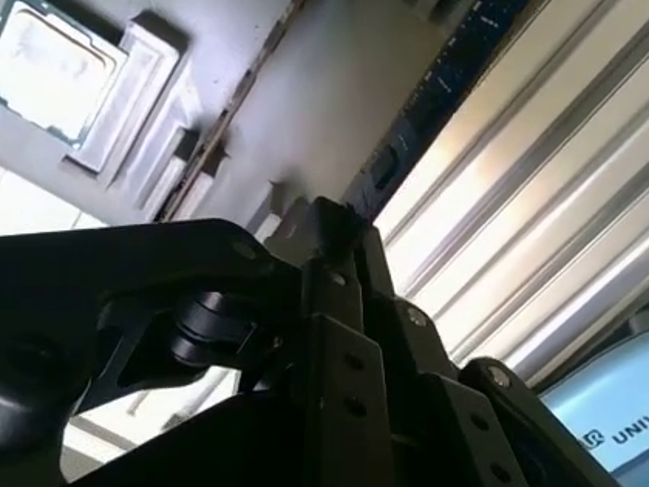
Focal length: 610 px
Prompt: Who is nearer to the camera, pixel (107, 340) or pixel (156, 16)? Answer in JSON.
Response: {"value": "pixel (107, 340)"}

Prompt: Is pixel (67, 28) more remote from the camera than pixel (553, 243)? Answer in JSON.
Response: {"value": false}

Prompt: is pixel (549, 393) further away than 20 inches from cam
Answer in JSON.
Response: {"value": false}

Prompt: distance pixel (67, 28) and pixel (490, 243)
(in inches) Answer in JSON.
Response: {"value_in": 6.6}

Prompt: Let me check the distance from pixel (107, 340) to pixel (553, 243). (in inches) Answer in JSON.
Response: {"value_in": 7.7}

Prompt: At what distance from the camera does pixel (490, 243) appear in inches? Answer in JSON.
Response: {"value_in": 9.5}

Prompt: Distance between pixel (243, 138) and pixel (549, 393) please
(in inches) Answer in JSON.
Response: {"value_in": 6.2}

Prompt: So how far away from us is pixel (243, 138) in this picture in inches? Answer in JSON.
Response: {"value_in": 8.3}

